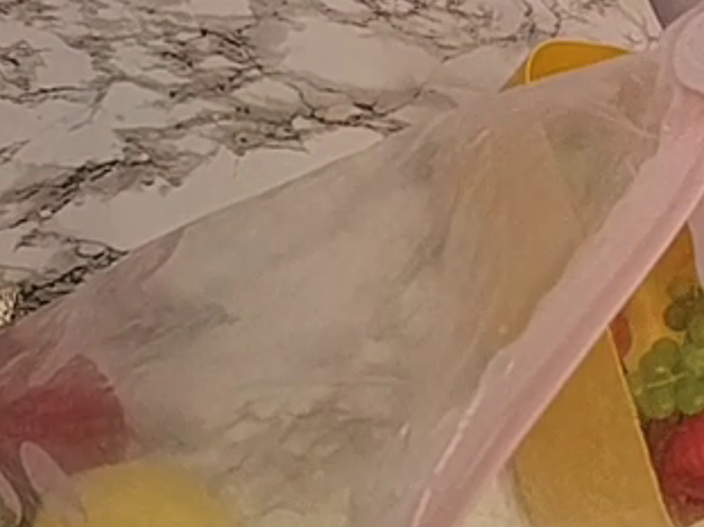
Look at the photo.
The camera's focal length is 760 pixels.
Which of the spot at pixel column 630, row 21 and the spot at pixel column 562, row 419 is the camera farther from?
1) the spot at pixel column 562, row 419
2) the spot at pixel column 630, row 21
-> 2
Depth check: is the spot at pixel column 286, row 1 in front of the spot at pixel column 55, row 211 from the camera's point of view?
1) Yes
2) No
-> 2
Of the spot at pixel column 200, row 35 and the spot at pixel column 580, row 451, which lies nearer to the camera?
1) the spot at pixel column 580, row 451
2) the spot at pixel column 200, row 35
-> 1
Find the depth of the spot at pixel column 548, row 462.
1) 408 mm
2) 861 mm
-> 1
